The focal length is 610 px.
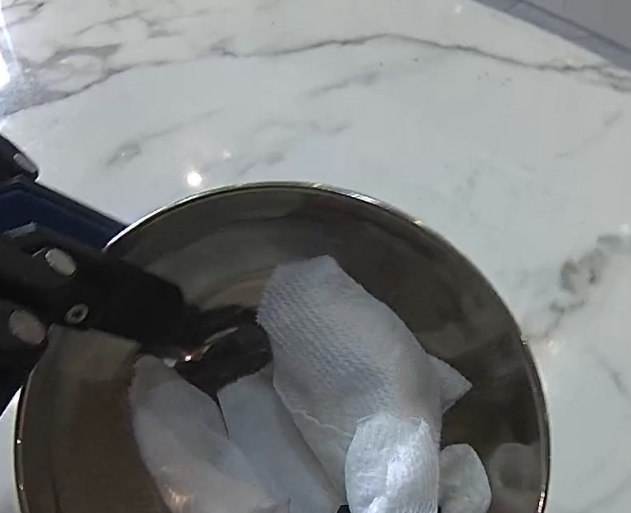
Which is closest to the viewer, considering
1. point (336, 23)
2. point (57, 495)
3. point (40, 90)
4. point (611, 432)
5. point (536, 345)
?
point (57, 495)

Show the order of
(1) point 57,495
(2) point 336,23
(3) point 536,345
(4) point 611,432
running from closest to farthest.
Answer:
(1) point 57,495
(4) point 611,432
(3) point 536,345
(2) point 336,23

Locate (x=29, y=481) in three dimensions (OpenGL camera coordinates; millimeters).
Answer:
(-60, -43, -110)

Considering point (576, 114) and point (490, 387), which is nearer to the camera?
point (490, 387)

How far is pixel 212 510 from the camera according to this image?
0.422 ft

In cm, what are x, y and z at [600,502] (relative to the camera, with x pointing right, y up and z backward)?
(10.5, -8.9, -19.6)

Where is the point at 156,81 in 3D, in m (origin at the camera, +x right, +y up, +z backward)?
(-0.098, 0.110, -0.361)

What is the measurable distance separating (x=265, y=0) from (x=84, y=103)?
158mm

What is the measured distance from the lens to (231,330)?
5.46 inches

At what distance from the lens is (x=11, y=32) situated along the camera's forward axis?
0.424 metres

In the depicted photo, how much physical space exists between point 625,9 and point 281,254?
1.324m

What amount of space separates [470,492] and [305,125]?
24.4 centimetres

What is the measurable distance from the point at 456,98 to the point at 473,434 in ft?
0.854

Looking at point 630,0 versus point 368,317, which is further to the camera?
point 630,0

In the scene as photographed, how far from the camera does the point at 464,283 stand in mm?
129

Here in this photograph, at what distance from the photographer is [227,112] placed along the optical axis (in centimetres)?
33.7

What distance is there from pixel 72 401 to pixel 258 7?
1.200 ft

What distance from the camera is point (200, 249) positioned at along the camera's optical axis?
0.129 meters

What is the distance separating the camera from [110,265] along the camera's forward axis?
126 millimetres

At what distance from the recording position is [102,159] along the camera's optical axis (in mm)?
315

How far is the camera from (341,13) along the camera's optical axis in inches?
16.34

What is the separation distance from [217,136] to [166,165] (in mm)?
32

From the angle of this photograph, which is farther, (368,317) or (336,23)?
(336,23)
